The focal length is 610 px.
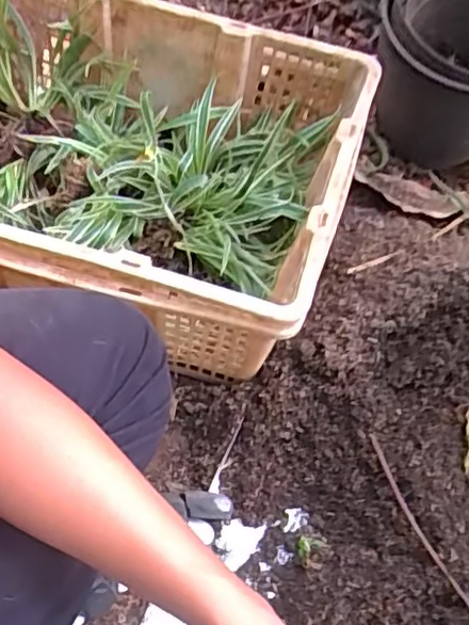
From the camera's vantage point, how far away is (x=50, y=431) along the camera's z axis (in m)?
0.349

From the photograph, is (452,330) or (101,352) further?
(452,330)

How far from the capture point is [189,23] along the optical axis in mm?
732

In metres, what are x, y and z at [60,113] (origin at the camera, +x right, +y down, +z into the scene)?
(-0.214, -0.226, 0.784)

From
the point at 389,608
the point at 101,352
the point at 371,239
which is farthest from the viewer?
the point at 371,239

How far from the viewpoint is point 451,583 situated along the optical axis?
0.553m

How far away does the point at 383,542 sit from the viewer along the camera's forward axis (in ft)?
1.954

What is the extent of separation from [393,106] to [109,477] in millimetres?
678

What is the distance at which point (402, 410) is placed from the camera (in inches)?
25.47

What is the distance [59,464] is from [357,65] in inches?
22.25

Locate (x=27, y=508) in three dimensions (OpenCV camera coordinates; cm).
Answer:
(-12.6, 11.9, 34.1)

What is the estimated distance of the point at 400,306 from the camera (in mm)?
677

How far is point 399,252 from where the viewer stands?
0.737 m

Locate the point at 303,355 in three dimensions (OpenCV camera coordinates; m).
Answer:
(0.069, 0.052, 0.652)

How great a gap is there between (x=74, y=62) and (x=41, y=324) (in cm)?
45.4

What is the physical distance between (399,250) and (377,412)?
198mm

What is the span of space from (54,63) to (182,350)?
0.396 m

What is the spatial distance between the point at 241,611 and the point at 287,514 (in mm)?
282

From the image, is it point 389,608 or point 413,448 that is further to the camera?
point 413,448

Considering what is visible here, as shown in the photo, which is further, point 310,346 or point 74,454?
point 310,346

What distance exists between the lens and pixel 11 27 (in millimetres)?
779

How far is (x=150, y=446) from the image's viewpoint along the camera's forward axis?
1.556 ft

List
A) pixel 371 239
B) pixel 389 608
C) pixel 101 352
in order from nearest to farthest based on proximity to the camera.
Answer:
pixel 101 352 < pixel 389 608 < pixel 371 239
